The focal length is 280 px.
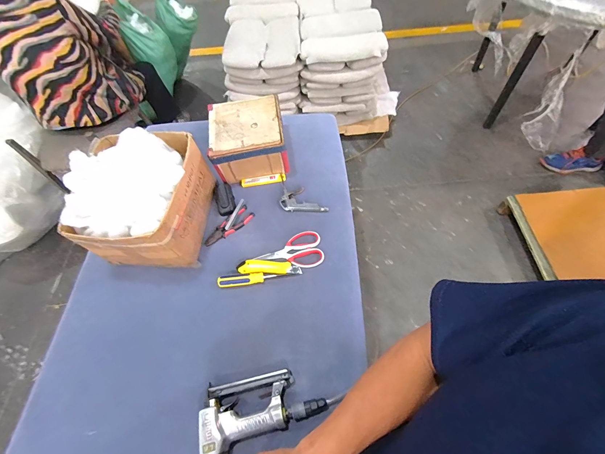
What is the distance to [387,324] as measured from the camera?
1.36 metres

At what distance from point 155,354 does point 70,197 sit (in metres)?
0.41

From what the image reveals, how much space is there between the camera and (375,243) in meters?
1.56

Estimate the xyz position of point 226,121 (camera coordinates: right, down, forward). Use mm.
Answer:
(-223, -310, 836)

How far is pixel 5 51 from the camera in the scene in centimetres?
117.1

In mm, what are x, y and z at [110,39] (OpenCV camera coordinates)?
(-946, -923, 1402)

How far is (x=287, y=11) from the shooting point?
1773mm

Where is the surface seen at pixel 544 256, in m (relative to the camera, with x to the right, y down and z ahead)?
(1.100, 0.133, 1.295)

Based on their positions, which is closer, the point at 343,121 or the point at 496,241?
the point at 496,241

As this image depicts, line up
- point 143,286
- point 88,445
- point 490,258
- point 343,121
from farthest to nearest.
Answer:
point 343,121 → point 490,258 → point 143,286 → point 88,445

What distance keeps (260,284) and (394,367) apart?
0.42 m

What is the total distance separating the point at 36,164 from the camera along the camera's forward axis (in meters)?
1.47

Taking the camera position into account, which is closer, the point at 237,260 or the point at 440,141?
the point at 237,260

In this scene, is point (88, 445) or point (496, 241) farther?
point (496, 241)

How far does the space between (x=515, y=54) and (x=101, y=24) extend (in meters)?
2.09

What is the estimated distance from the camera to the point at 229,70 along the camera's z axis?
1559 millimetres

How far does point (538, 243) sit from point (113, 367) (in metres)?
1.68

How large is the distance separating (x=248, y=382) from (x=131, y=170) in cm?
54.5

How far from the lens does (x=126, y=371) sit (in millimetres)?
644

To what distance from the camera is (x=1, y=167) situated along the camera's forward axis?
1.48 metres

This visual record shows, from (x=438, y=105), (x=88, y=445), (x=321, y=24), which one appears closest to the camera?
(x=88, y=445)

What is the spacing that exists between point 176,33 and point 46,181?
133.9 cm

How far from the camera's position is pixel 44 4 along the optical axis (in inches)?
45.15
